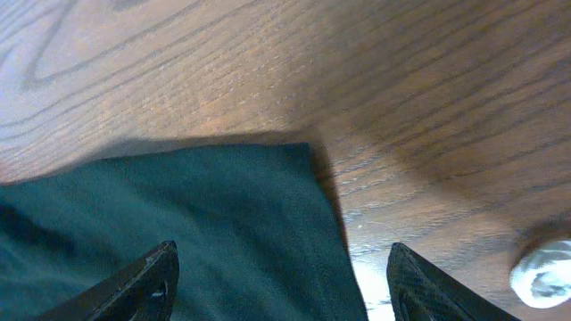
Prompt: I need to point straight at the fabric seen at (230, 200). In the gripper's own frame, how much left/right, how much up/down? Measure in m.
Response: Move the gripper 0.031m left and 0.023m down.

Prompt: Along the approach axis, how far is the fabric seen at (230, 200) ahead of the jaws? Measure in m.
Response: Roughly 0.075m.

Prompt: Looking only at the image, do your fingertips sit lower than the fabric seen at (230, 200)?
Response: Yes.

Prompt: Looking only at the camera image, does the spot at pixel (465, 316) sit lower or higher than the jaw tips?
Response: In the camera image, the spot at pixel (465, 316) appears lower than the jaw tips.

